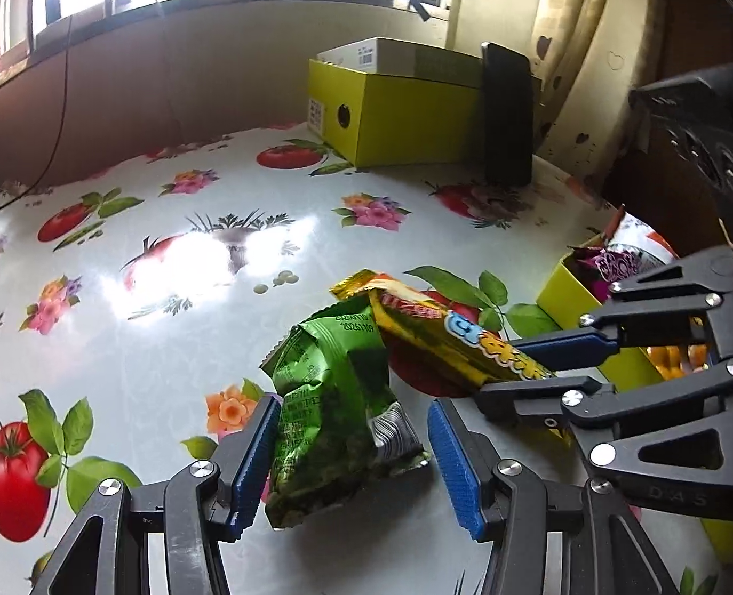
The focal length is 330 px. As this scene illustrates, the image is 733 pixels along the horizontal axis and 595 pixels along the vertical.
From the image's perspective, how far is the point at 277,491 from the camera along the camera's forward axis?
3.35 inches

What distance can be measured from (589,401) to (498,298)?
111 mm

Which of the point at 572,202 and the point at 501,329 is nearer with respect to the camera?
the point at 501,329

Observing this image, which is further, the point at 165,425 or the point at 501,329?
the point at 501,329

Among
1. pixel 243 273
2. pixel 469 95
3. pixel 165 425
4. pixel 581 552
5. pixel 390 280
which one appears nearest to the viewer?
pixel 581 552

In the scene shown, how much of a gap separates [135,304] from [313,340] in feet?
0.413

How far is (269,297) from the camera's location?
17.0 centimetres

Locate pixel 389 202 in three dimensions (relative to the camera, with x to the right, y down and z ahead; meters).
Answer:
(0.019, -0.077, 0.257)

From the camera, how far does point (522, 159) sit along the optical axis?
319 millimetres

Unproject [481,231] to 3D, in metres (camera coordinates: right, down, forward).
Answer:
(0.091, -0.053, 0.245)

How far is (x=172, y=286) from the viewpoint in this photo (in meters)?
0.168

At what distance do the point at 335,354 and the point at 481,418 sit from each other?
0.263 feet

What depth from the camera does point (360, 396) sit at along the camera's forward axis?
99mm

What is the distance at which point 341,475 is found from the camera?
93 millimetres

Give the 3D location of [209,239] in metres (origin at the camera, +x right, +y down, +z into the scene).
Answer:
(-0.105, -0.040, 0.200)

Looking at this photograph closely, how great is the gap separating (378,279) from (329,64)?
0.880ft

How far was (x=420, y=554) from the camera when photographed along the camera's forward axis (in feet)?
0.301

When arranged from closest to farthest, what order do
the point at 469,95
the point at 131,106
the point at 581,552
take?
the point at 581,552 → the point at 469,95 → the point at 131,106

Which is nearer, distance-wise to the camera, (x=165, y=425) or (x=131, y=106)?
(x=165, y=425)

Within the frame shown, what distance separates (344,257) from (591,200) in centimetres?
37.6

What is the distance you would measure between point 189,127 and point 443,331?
49.3 centimetres

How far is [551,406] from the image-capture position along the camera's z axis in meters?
0.102

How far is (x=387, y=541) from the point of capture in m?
0.094
